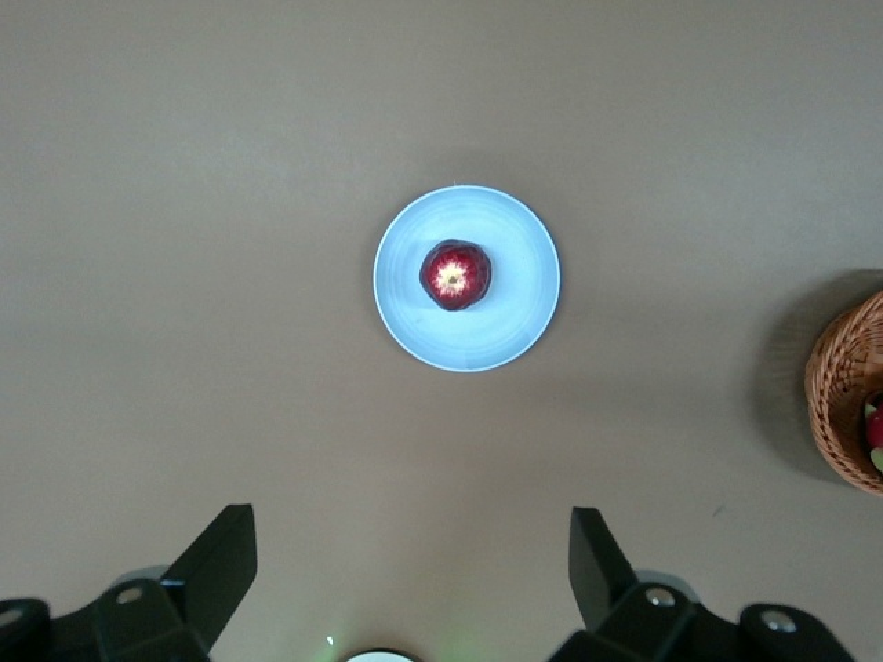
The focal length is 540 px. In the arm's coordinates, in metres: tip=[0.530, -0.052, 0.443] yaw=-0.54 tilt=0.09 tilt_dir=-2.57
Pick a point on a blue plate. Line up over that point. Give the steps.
Blue plate: at (476, 338)
Spot straight below the gripper: (452, 326)
Gap right in the picture ≈ 0.026 m
Gap up in the picture ≈ -0.012 m
Picture right, in the arm's axes = (cos(yaw), sin(yaw)) = (cos(-0.54), sin(-0.54)) = (0.858, -0.514)
Picture up, in the arm's axes = (-sin(yaw), cos(yaw)) = (0.514, 0.858)
Move = gap right × picture right + gap up × picture up = 0.026 × (0.858, -0.514) + (-0.012) × (0.514, 0.858) = (0.016, -0.024) m
Target = tip + move = (0.530, -0.052) + (0.016, -0.024) = (0.546, -0.076) m
Distance to move = √(0.016² + (-0.024)²) = 0.029 m
Lined up before the move (within 0.02 m)? 0.029 ≥ 0.02, so no
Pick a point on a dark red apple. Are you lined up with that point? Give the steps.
Dark red apple: at (455, 272)
Spot straight below the gripper: (452, 326)
Gap right in the picture ≈ 0.007 m
Gap up in the picture ≈ 0.065 m
Picture right, in the arm's axes = (cos(yaw), sin(yaw)) = (cos(-0.54), sin(-0.54)) = (0.858, -0.514)
Picture up, in the arm's axes = (-sin(yaw), cos(yaw)) = (0.514, 0.858)
Move = gap right × picture right + gap up × picture up = 0.007 × (0.858, -0.514) + 0.065 × (0.514, 0.858) = (0.039, 0.052) m
Target = tip + move = (0.530, -0.052) + (0.039, 0.052) = (0.569, 0.000) m
Distance to move = √(0.039² + 0.052²) = 0.065 m
Lined up (within 0.02 m)? 0.065 ≥ 0.02, so no
